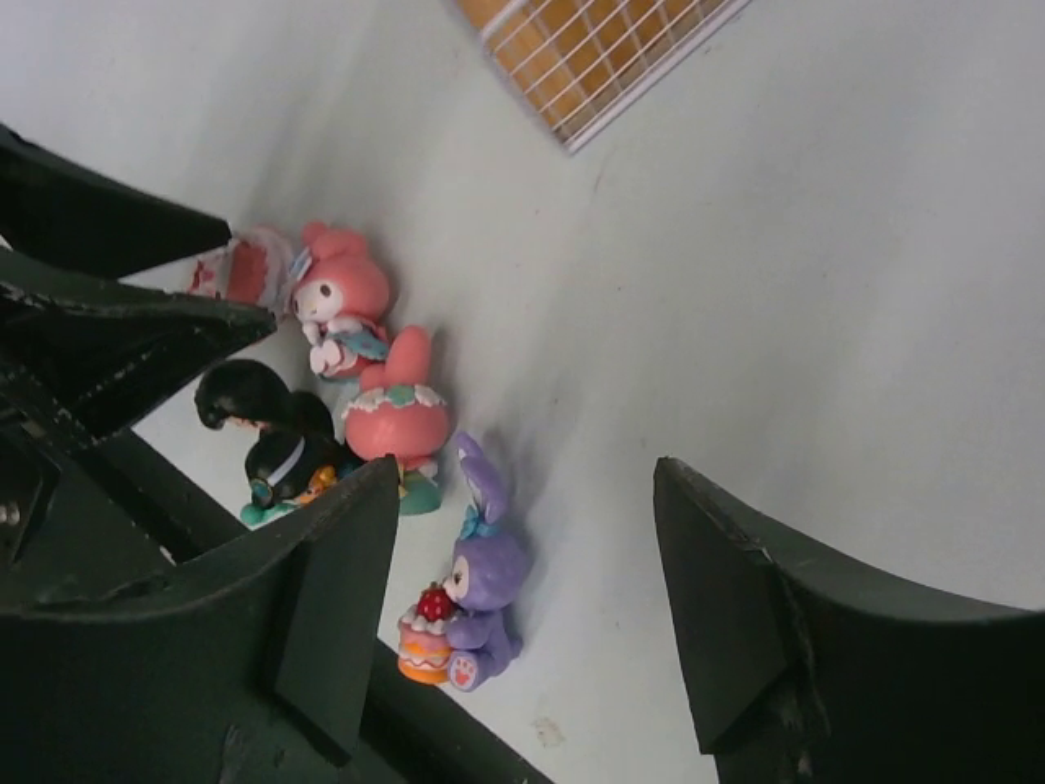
[request] Estimate the physical length of the pink figurine at pixel 343,294 from the picture.
[reply] Roughly 6.6 centimetres.
[request] Can I get the width of the pink figurine at pixel 343,294?
[reply] Roughly 4.1 centimetres.
[request] the depth at the purple bunny?
[reply] Roughly 23.5 centimetres.
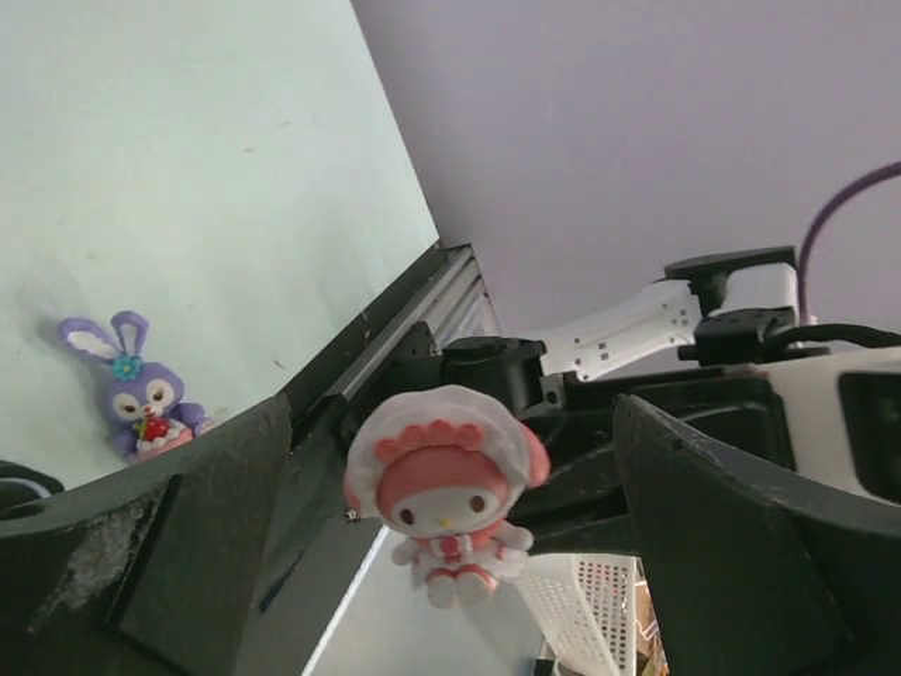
[request] Can I get the width of the pink bunny toy at pixel 442,461?
[reply] Roughly 6.4 centimetres.
[request] the depth at the pink bunny toy at pixel 442,461?
[reply] Roughly 14.8 centimetres.
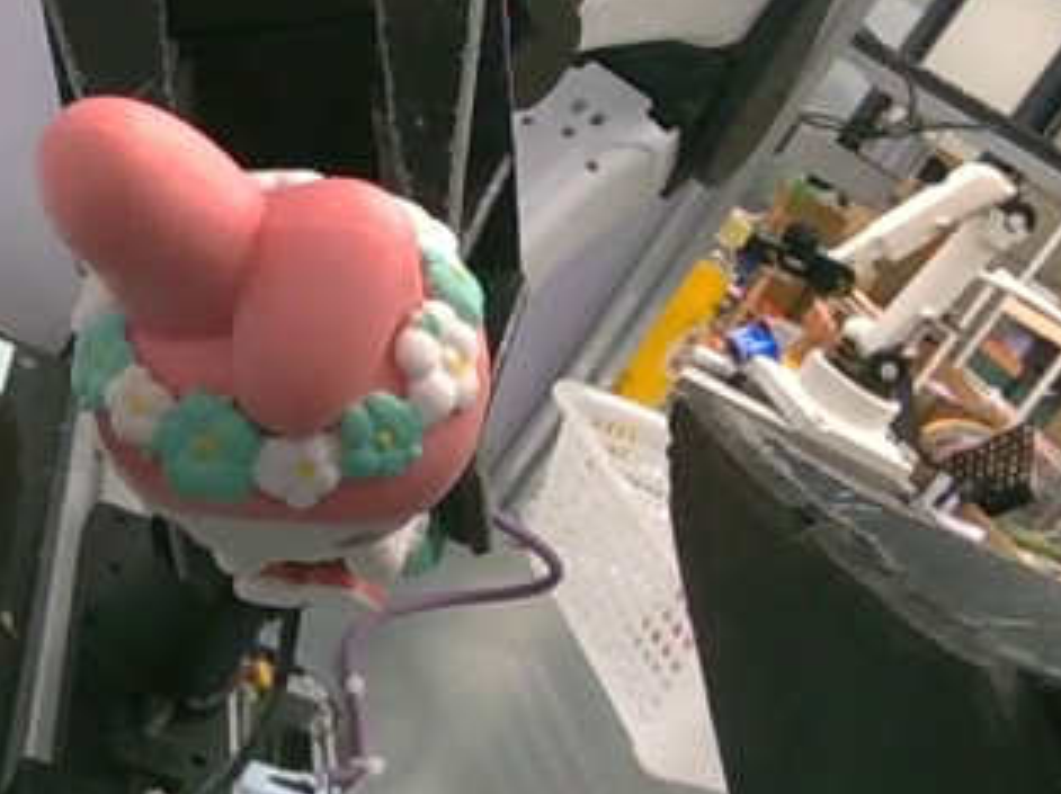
[request] the depth at the pink bunny toy?
[reply] Roughly 12.4 centimetres.
